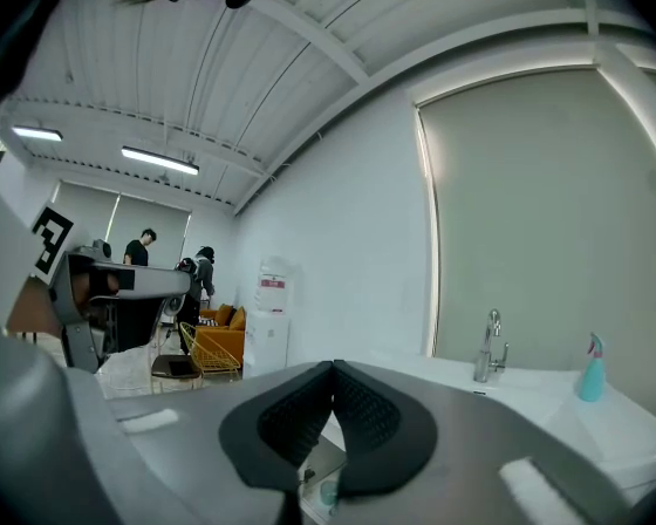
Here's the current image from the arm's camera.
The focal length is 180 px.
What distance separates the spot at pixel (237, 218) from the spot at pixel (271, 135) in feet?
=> 8 feet
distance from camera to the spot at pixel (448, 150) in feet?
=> 3 feet
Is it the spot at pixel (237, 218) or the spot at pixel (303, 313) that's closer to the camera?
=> the spot at pixel (303, 313)
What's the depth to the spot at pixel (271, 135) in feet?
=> 6 feet
